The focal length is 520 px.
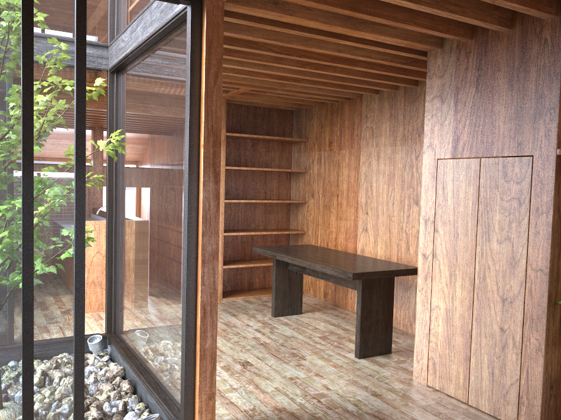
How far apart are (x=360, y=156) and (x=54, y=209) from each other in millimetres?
3696

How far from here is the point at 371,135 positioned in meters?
5.40

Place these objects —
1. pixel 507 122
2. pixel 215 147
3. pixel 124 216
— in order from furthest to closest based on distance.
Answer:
pixel 124 216, pixel 507 122, pixel 215 147

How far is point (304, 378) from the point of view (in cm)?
367

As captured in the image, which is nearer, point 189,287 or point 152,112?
point 189,287

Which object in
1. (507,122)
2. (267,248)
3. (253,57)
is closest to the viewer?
(507,122)

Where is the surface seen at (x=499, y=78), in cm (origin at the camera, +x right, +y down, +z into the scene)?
(129, -78, 309)

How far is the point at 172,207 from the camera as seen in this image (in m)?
3.19

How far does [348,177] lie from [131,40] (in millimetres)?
2816

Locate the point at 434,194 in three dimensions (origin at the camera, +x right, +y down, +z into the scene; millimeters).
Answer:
(1042, -102, 3537)

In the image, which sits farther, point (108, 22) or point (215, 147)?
point (108, 22)

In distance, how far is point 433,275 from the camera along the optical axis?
11.6 ft

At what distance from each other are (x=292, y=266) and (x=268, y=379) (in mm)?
1783

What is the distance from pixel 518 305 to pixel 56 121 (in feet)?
8.64

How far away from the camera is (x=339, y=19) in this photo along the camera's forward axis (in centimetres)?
307

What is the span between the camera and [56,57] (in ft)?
7.94

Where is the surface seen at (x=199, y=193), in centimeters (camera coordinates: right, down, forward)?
(-43, -9, 276)

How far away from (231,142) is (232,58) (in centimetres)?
244

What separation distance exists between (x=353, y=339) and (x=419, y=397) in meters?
1.27

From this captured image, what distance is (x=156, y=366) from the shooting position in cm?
350

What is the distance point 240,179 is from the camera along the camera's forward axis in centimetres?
645

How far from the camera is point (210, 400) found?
2808 mm
